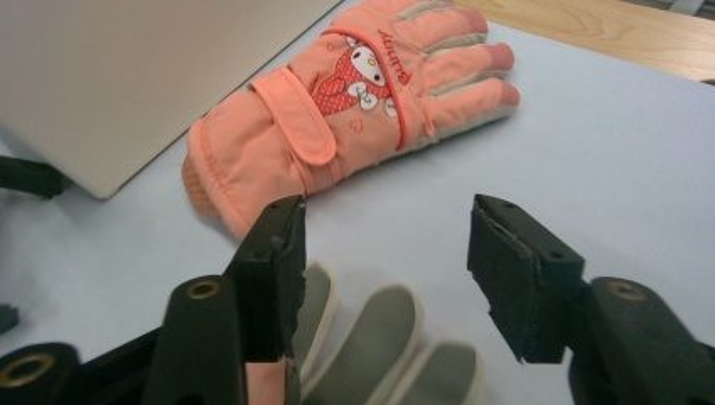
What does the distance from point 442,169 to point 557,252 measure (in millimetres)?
143

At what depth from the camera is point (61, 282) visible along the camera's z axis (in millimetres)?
212

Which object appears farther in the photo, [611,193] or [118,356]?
[611,193]

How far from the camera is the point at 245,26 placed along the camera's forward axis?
0.860 ft

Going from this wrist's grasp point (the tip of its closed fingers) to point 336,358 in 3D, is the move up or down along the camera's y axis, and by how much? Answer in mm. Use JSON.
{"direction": "down", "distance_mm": 62}

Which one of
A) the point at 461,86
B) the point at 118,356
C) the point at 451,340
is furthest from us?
the point at 461,86

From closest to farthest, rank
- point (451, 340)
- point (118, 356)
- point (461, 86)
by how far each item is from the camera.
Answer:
point (118, 356) → point (451, 340) → point (461, 86)

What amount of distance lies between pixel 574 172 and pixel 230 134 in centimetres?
18.4

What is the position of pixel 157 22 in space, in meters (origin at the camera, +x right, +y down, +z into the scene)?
(-0.119, -0.107, 0.217)

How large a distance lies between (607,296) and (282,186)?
150mm

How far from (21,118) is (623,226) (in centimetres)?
31.0

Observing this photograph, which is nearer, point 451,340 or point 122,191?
point 451,340

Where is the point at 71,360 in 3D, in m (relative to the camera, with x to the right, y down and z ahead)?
(-0.043, 0.024, 0.055)

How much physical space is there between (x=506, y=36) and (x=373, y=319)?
0.730 ft

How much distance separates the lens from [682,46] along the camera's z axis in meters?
0.26

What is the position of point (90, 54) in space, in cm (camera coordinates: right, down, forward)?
(-14.6, -8.1, 19.9)

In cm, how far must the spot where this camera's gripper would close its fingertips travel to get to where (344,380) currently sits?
8.0

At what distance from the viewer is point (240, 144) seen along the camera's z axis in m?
0.19

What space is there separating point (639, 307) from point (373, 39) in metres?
0.18

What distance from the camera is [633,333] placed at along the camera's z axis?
2.21 inches

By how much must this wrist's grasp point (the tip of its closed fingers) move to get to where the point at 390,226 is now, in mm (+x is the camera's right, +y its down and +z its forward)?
(9, 7, 85)

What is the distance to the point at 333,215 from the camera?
0.21 m

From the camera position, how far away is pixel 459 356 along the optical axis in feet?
0.49

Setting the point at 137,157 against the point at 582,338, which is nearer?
the point at 582,338

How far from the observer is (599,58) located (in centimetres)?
24.0

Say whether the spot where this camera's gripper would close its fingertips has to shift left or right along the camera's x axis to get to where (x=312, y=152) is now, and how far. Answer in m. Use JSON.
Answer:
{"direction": "left", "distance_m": 0.031}

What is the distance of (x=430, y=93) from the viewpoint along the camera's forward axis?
20.8 centimetres
